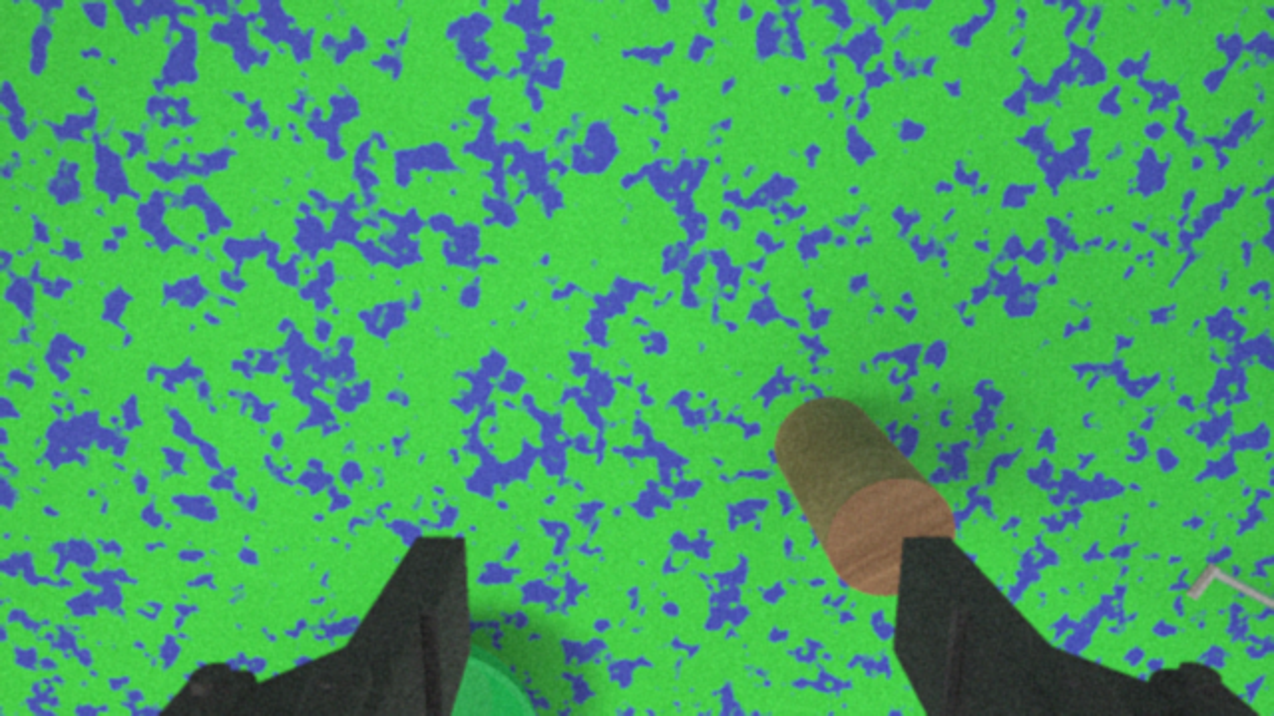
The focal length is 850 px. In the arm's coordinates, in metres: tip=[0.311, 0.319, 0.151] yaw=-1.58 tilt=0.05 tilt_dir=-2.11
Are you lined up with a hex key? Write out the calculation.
Hex key: at (1231, 581)
Where the gripper would land: (633, 347)
Error right in the image ~ 0.235 m
Error up in the image ~ -0.098 m
Image right, in the arm's axes = (cos(yaw), sin(yaw)) = (cos(-1.58), sin(-1.58)) = (-0.009, -1.000)
Image up, in the arm's axes = (-sin(yaw), cos(yaw)) = (1.000, -0.009)
Move = error right * image right + error up * image up = 0.235 * (-0.009, -1.000) + (-0.098) * (1.000, -0.009) = (-0.100, -0.234) m
New position = tip + move = (0.311, 0.319) + (-0.100, -0.234) = (0.211, 0.085) m
Length of the move = sqrt((-0.100)**2 + (-0.234)**2) = 0.254 m
Lined up (within 0.02 m)? 0.254 >= 0.02, so no
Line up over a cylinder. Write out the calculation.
Cylinder: at (856, 492)
Where the gripper would land: (633, 347)
Error right in the image ~ 0.059 m
Error up in the image ~ -0.022 m
Image right, in the arm's axes = (cos(yaw), sin(yaw)) = (cos(-1.58), sin(-1.58)) = (-0.009, -1.000)
Image up, in the arm's axes = (-sin(yaw), cos(yaw)) = (1.000, -0.009)
Move = error right * image right + error up * image up = 0.059 * (-0.009, -1.000) + (-0.022) * (1.000, -0.009) = (-0.023, -0.059) m
New position = tip + move = (0.311, 0.319) + (-0.023, -0.059) = (0.288, 0.260) m
Length of the move = sqrt((-0.023)**2 + (-0.059)**2) = 0.063 m
Lined up to begin with (within 0.02 m)? 0.063 >= 0.02, so no
